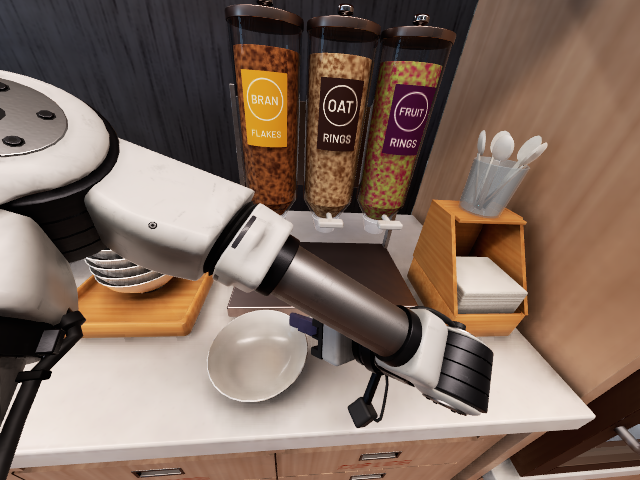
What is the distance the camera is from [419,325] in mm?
204

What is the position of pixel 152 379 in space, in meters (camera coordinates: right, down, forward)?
(-0.275, 0.229, 0.384)

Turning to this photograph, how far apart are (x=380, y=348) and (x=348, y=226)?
699 mm

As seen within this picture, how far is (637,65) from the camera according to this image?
1.158 feet

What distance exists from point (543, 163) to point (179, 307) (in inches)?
31.94

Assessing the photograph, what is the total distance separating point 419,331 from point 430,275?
14.84 inches

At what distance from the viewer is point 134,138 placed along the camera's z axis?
71.29 inches

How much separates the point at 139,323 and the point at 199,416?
0.661 ft

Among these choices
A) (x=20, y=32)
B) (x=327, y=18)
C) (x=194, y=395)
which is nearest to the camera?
(x=327, y=18)

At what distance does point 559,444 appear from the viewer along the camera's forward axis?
0.512 meters

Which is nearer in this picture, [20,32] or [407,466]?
[407,466]

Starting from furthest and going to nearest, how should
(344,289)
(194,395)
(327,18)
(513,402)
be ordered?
(513,402) → (194,395) → (327,18) → (344,289)

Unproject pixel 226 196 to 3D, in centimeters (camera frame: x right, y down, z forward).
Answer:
(-6.5, -3.0, 16.3)

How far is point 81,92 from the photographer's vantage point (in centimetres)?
163.3

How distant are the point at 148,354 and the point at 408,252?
2.316 feet

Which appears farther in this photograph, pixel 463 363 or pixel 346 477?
pixel 346 477

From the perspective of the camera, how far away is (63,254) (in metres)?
0.147

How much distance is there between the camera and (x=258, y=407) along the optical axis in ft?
1.186

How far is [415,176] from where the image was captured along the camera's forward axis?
2148mm

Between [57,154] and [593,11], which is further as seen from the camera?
[593,11]

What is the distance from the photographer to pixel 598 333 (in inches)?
15.40

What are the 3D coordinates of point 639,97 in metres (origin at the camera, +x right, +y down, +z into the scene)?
(0.479, -0.214, 0.350)

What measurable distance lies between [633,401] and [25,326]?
0.773m
